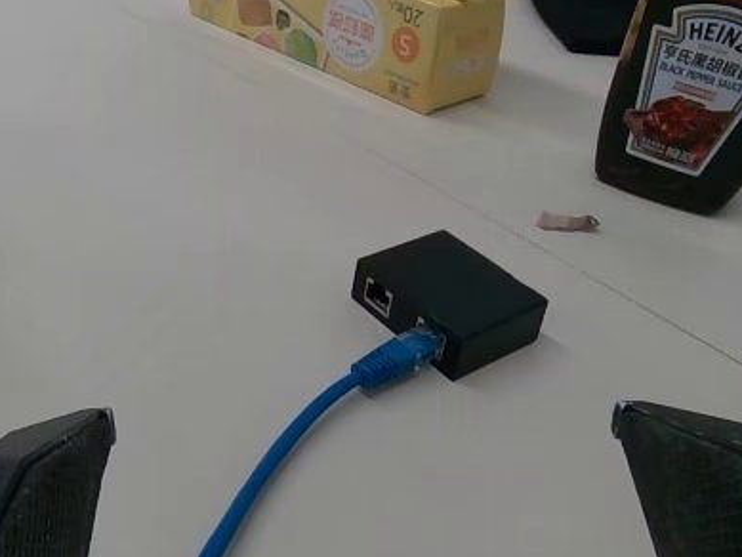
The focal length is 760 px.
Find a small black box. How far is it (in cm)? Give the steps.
Position in the image: (433, 285)
Edges: (374, 254), (515, 350)
Size in the image = √((515 − 374)² + (350 − 254)²) = 171 px
True size ≈ 6.0 cm
Distance = focal length × true size ÷ size in the image = 760 × 6.0 ÷ 171 = 26.7 cm
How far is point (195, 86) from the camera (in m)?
0.43
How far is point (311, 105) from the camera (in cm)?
42.1
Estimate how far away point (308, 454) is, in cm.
22.5
